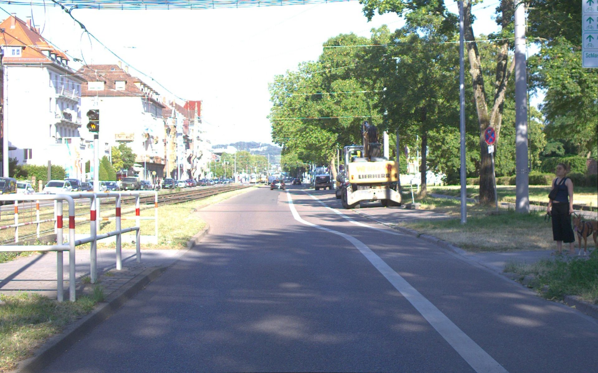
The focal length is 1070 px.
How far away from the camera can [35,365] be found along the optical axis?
25.8 feet

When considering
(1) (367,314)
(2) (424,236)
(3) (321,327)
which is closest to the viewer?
(3) (321,327)

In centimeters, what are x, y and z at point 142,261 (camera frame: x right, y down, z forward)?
(-262, 132, 1804)

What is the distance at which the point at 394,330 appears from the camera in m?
10.6

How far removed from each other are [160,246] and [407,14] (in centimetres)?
2553

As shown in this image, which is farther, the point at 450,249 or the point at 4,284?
the point at 450,249

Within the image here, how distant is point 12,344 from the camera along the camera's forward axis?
8.45 meters

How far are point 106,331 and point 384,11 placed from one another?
34867mm

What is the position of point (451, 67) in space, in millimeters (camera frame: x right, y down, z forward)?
(8208, -6118, 56878)

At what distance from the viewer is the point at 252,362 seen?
8.72 m

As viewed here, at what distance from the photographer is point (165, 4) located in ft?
109

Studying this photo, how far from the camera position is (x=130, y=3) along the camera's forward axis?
3298 centimetres

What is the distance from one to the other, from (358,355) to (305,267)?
28.1 ft

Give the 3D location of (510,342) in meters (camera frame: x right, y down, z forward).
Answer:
(2.01, 1.49, 10.01)

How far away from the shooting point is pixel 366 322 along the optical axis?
36.6ft

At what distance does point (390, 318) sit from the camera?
38.3ft

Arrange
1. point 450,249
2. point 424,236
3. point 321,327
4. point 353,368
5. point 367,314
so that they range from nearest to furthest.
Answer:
point 353,368 < point 321,327 < point 367,314 < point 450,249 < point 424,236

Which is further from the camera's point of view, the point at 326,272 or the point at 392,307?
the point at 326,272

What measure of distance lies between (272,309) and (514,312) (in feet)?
9.09

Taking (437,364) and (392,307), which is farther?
(392,307)

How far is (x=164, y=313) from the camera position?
38.9 ft

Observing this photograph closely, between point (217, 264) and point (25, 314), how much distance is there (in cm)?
809

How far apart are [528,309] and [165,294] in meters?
4.50
